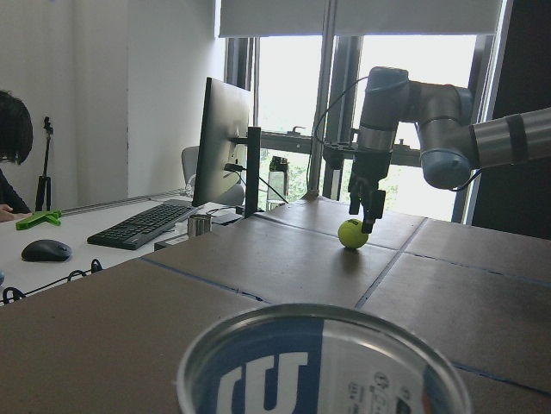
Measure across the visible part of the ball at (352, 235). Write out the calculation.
Actual size ≈ 6.3 cm
Edges: (346, 221), (358, 247)
Size in the image = √((358 - 346)² + (247 - 221)²) = 29 px
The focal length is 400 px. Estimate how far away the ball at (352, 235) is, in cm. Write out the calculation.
Distance = focal length × actual size / size in the image = 400 × 6.3 / 29 = 86.9 cm
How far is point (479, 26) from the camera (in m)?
2.166
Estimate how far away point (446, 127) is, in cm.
68.2
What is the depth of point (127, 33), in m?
2.122
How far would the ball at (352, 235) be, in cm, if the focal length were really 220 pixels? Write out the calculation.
Distance = focal length × actual size / size in the image = 220 × 6.3 / 29 = 47.8 cm
